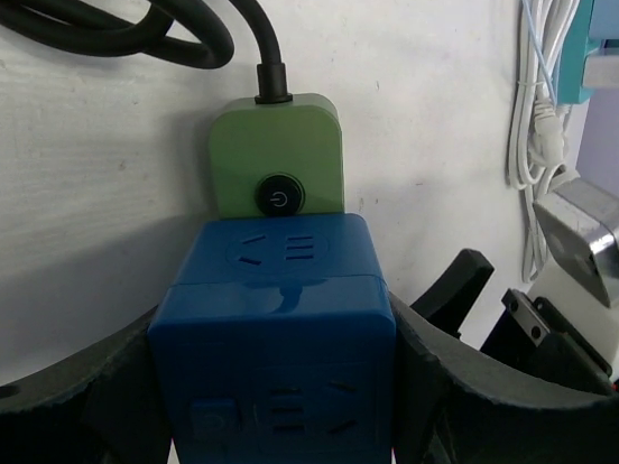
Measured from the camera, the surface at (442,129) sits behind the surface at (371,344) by 19.3 centimeters.
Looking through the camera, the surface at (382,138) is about 25.0 centimeters away.
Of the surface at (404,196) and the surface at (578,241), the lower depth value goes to the surface at (578,241).
